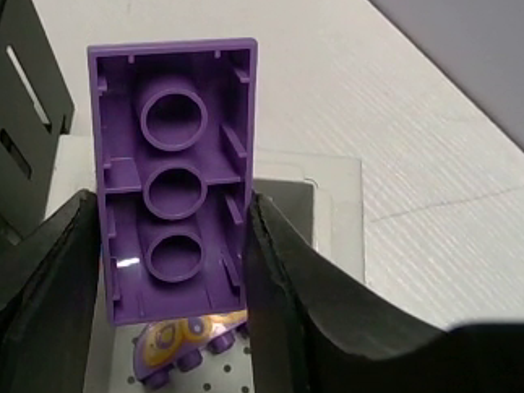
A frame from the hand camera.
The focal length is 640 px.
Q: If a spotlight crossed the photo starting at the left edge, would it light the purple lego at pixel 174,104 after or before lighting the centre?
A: before
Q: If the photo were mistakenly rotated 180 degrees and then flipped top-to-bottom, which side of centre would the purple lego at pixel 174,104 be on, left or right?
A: right
